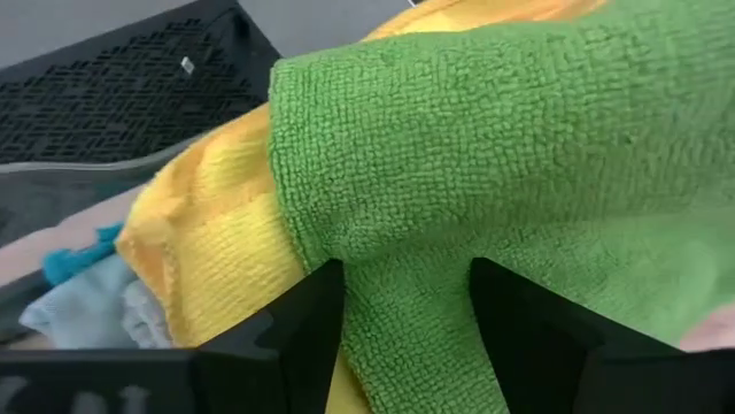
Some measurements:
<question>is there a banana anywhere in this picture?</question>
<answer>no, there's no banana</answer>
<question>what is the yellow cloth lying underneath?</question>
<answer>the green cloth</answer>
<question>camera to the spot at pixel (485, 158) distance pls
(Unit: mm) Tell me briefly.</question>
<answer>About 93mm.</answer>
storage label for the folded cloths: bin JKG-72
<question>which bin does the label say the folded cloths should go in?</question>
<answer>the label says they go in bin JKG-72.</answer>
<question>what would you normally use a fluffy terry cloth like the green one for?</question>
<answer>it's normally used for drying or wiping things.</answer>
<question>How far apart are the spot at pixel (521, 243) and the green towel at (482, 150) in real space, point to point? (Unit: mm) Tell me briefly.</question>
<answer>Around 33mm, point to point.</answer>
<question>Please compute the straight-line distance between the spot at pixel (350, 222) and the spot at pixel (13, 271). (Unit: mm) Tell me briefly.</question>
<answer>160mm</answer>
